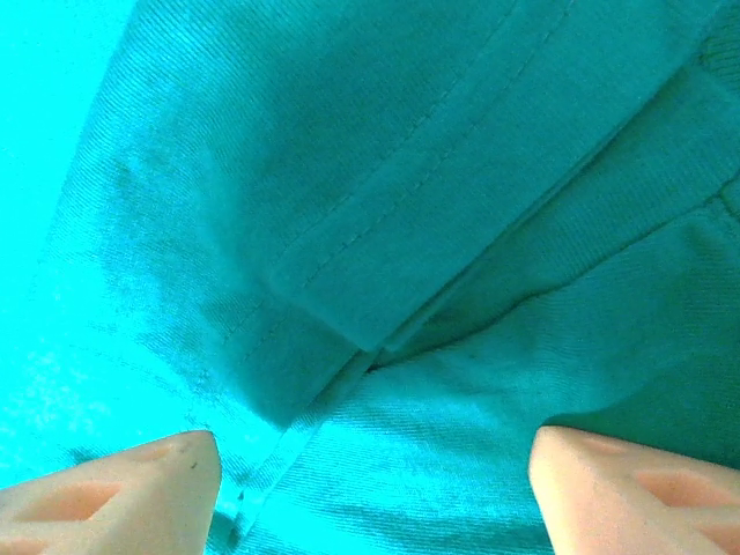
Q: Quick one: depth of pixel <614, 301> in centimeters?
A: 6.9cm
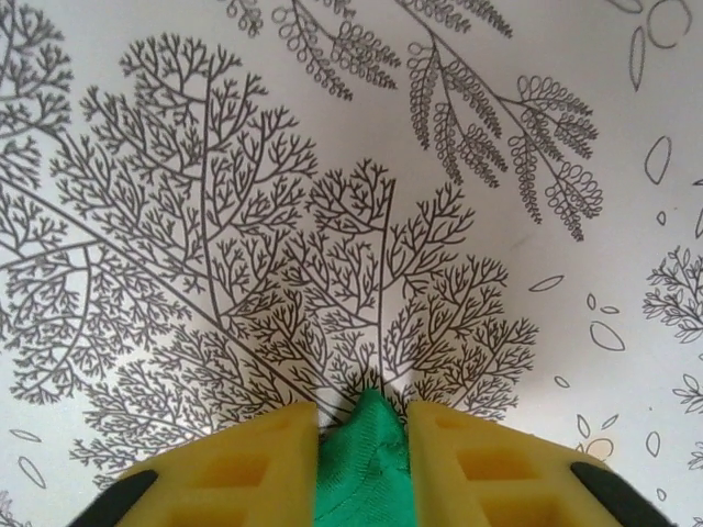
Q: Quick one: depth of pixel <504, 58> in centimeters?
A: 7.5cm
